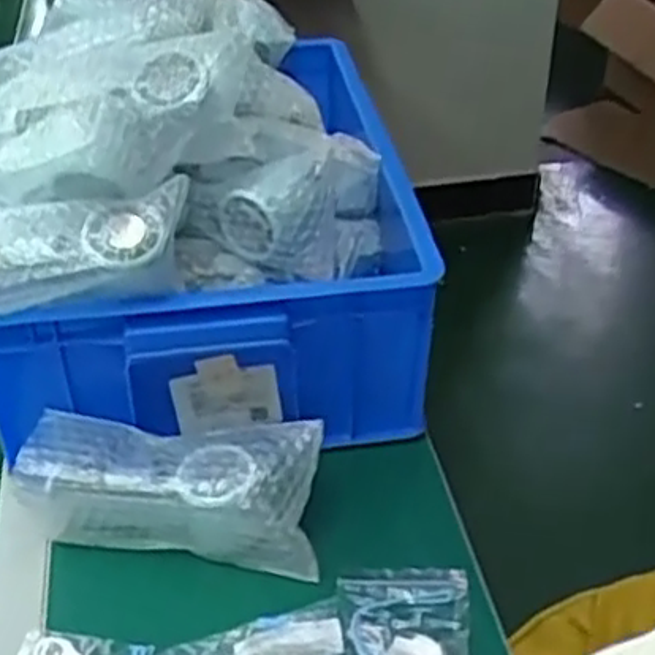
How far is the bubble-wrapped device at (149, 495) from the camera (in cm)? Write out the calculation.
Edge pixels: (11, 475), (312, 487)
True span ≈ 21.8 cm
Span in the image = √((312 − 11)² + (487 − 475)²) = 301 px
Focal length ≈ 960 px
Depth = focal length × true span / span in the image = 960 × 21.8 / 301 = 69.5 cm
